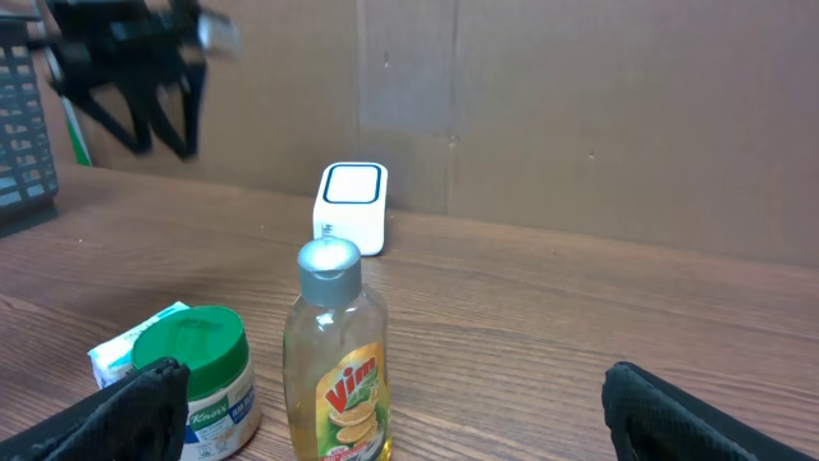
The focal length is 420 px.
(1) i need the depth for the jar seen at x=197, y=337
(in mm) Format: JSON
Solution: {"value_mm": 263}
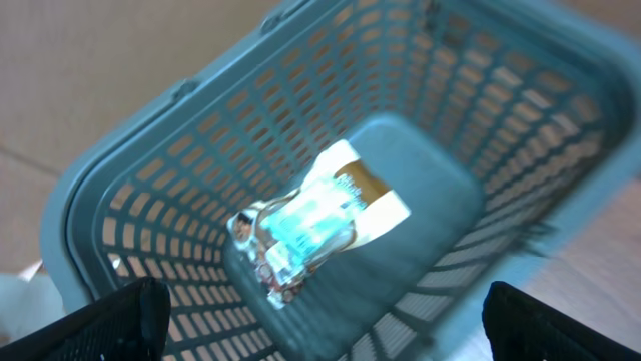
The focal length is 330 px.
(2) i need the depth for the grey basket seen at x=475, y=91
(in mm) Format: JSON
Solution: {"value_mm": 361}
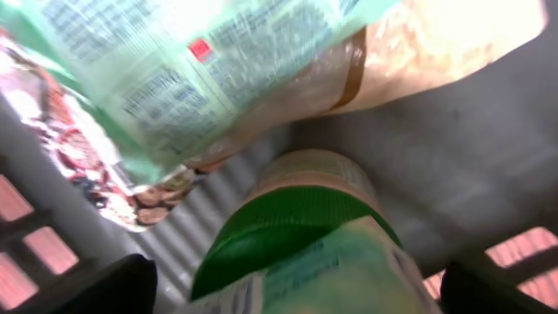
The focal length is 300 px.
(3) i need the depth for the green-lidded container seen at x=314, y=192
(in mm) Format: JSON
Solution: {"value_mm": 93}
